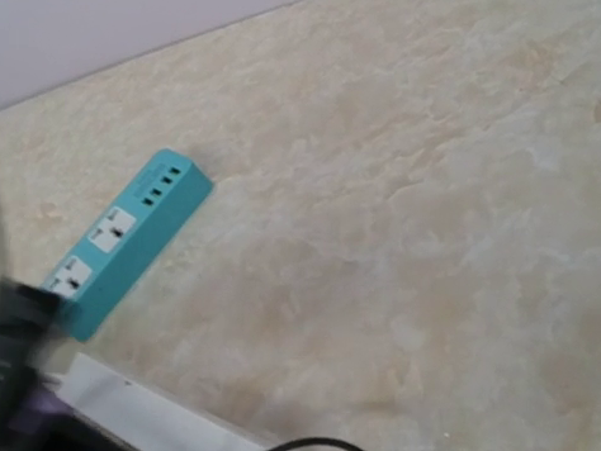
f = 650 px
Question: Pixel (436, 28): more than 30cm from the lens or not? Reply YES or NO.
Answer: YES

Question: So is pixel (310, 86) further from the camera than 20cm, would you say? Reply YES or NO.
Answer: YES

Question: Who's closer to the camera, pixel (432, 352) or pixel (266, 336)?
Answer: pixel (432, 352)

Question: How much distance separates the camera from pixel (562, 129) (cm)?
Answer: 39.2cm

Question: Estimate how far from the lens pixel (439, 349) is. In cm, please.
Answer: 34.4cm

Question: Need depth of pixel (17, 166) from the camera. In cm, please.
Answer: 66.4cm

